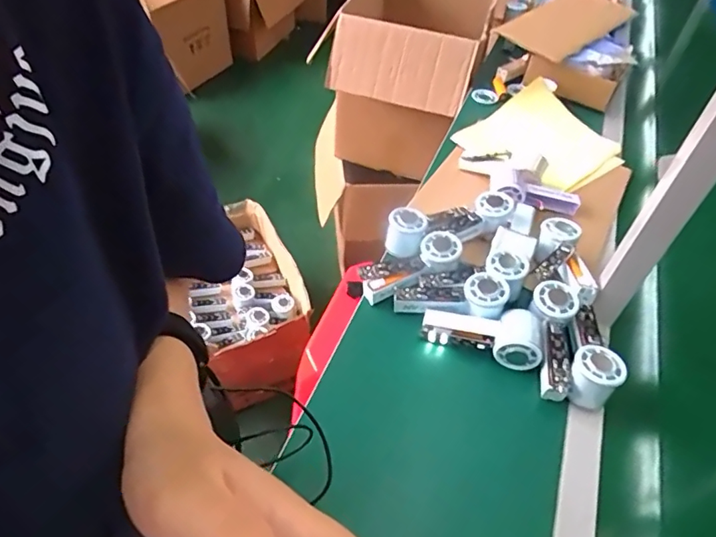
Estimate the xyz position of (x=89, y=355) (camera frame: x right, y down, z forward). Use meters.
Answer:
(-0.119, 0.039, 0.224)

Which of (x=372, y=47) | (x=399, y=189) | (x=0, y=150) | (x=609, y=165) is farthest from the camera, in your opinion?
(x=399, y=189)

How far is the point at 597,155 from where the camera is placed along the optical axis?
103.4 cm

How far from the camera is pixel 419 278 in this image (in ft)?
2.320

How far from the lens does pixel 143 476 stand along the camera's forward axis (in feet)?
0.637

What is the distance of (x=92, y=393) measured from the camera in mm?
229

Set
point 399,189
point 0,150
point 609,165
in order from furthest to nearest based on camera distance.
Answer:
point 399,189 > point 609,165 > point 0,150

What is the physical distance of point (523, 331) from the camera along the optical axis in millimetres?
651

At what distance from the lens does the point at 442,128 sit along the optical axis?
1.205m

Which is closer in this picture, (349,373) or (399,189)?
(349,373)

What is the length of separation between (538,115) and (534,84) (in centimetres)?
6.5

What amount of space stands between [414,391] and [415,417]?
1.32 inches

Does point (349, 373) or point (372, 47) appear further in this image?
point (372, 47)

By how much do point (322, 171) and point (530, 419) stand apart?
105.9 cm

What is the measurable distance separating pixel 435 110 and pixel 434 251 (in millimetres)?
590

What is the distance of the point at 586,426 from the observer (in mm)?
620

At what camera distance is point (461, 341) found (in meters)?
0.664

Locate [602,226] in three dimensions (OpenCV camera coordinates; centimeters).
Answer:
(42.5, -7.2, 87.6)

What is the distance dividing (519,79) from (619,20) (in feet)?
1.315

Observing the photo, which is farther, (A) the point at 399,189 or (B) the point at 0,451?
(A) the point at 399,189

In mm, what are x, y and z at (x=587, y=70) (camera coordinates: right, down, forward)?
(479, -412, 1051)

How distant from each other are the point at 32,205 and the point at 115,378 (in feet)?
0.288

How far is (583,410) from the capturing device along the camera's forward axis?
61.7cm
